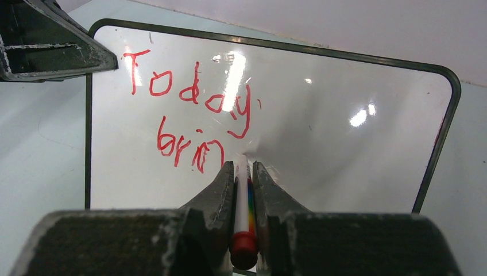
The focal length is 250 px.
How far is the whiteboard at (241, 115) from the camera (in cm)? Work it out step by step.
Actual size ≈ 30.0 cm
Opposite edges: (87, 113), (451, 118)
Size in pixels = sqrt((451 - 87)^2 + (118 - 113)^2) = 364 px
Distance from the camera = focal length * actual size / size in pixels = 250 * 30.0 / 364 = 20.6 cm
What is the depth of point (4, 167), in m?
0.322
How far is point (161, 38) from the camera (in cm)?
20.3
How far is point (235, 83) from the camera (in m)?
0.200
